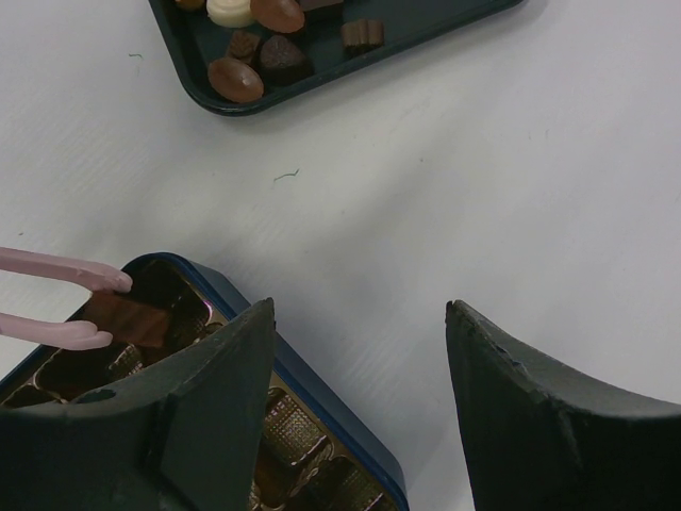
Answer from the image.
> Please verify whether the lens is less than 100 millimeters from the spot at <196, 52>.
No.
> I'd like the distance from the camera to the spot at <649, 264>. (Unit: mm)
About 259 millimeters.
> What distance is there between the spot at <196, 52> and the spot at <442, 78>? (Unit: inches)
About 6.3 inches.
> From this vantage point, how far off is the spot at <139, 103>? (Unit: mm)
About 307 millimeters.
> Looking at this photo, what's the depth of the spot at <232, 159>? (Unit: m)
About 0.294 meters.
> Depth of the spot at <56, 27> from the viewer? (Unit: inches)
About 12.7 inches.
